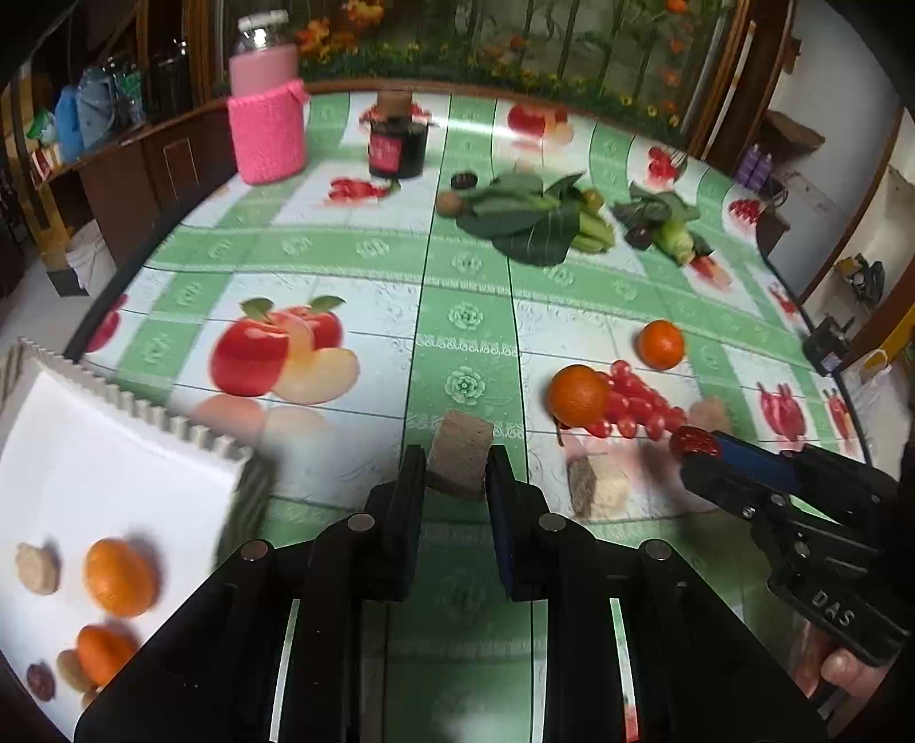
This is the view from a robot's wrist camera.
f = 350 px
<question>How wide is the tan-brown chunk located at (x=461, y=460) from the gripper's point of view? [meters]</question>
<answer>~0.018 meters</answer>
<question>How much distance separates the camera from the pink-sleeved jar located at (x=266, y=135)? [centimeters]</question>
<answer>~24.2 centimeters</answer>
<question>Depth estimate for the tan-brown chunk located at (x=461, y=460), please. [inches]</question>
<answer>~4.2 inches</answer>
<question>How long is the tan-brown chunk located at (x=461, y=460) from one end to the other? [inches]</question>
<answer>~1.1 inches</answer>
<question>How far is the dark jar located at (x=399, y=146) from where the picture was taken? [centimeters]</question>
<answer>~27.8 centimeters</answer>
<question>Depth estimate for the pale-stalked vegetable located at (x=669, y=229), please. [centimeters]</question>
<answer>~29.0 centimeters</answer>
